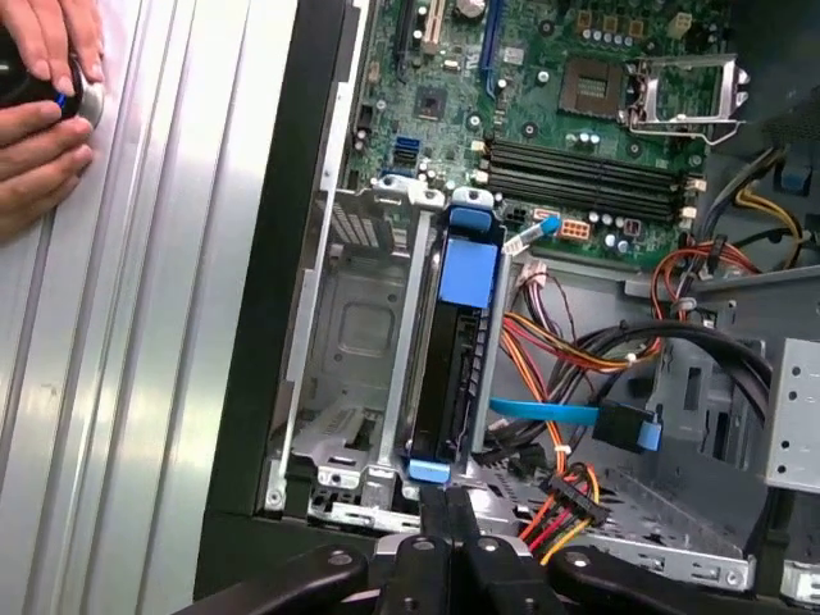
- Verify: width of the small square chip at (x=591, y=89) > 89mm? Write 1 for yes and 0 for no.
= 0
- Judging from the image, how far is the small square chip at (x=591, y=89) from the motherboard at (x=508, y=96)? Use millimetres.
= 60
